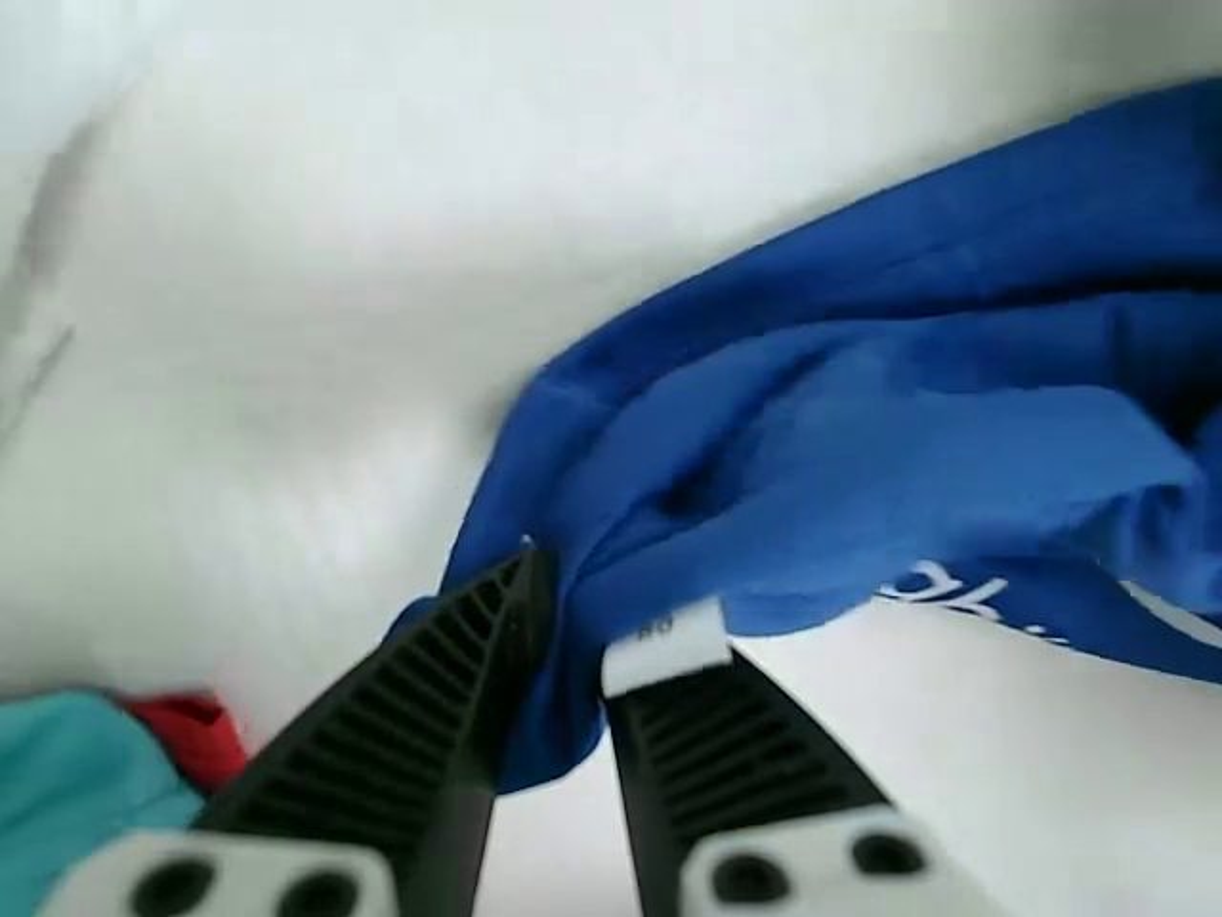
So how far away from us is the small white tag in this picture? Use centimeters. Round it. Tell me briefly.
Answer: About 11 cm from the camera.
